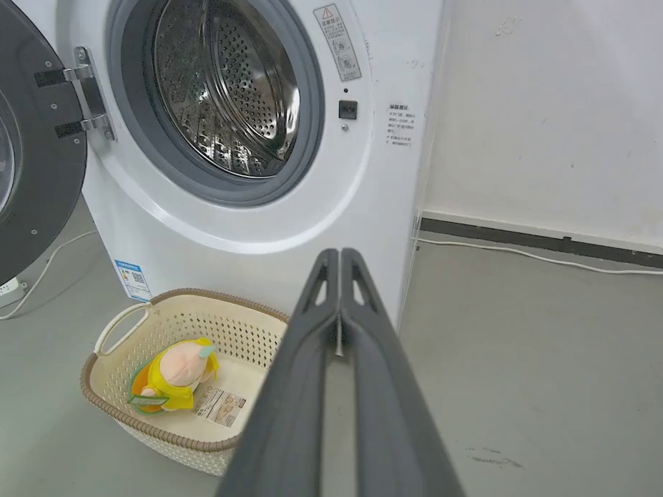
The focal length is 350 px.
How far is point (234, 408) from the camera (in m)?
0.599
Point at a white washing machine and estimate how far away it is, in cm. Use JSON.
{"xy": [194, 110], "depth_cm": 58.6}
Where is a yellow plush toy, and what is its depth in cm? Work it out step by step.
Location: (182, 365)
Endpoints: (153, 359), (194, 389)
Apparent span = sqrt((194 - 153)^2 + (389 - 359)^2) = 51 px
True span ≈ 8.0 cm
Depth = focal length * true span / apparent span = 350 * 8.0 / 51 = 54.9 cm
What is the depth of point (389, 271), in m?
0.511
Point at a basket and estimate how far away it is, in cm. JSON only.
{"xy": [188, 314], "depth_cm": 65.1}
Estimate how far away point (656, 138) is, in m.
0.759
